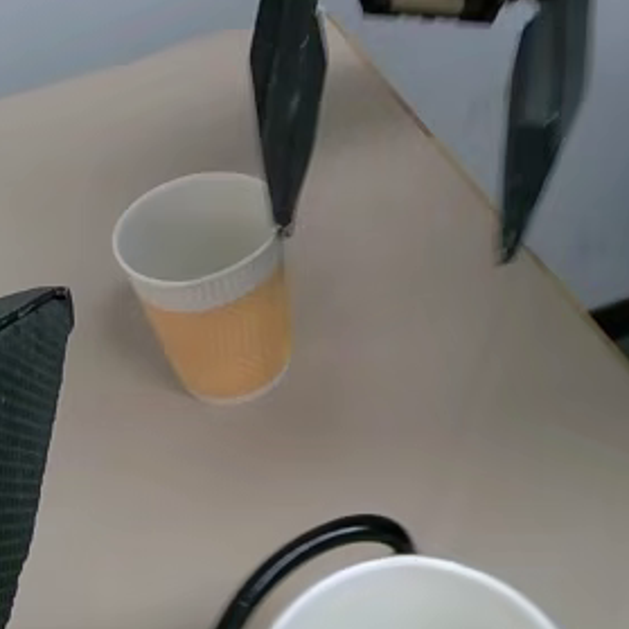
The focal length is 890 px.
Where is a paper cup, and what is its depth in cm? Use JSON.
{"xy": [179, 235], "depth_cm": 38.4}
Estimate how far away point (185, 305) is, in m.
0.345
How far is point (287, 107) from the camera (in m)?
0.199
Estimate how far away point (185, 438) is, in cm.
38.5
